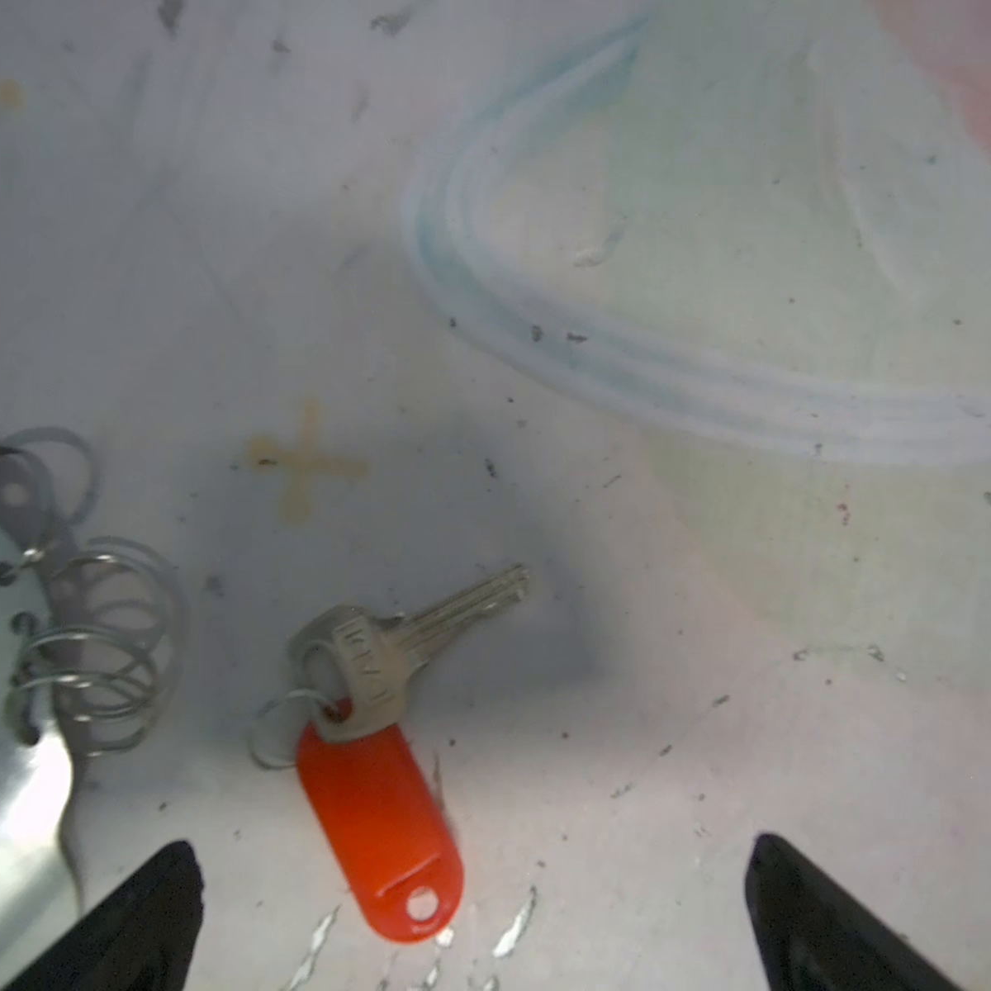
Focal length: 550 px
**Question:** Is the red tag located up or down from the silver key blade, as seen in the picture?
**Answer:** Down

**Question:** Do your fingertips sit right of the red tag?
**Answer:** Yep

